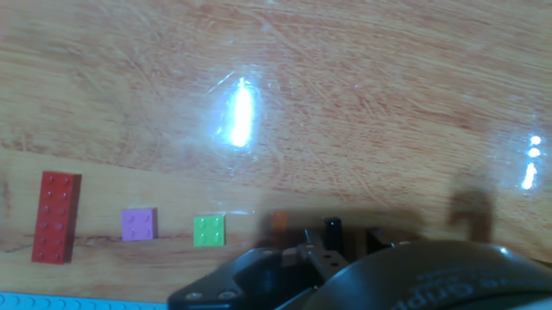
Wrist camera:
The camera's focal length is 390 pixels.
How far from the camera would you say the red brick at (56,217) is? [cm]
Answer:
About 20.7 cm.
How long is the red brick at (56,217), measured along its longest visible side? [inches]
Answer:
About 1.9 in.
